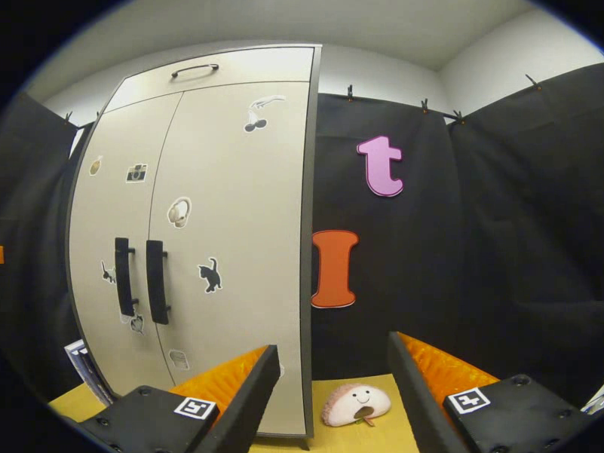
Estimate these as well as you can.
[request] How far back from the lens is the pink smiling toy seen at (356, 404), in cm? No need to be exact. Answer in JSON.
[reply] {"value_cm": 50}
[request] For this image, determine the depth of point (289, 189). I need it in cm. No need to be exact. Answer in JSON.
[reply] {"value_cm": 38}
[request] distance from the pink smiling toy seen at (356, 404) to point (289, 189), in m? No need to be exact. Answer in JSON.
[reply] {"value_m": 0.67}
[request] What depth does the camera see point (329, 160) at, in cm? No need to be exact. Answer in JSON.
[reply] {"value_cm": 96}
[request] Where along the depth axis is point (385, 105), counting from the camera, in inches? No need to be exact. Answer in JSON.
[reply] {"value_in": 42}
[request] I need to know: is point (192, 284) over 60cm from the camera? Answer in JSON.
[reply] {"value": false}
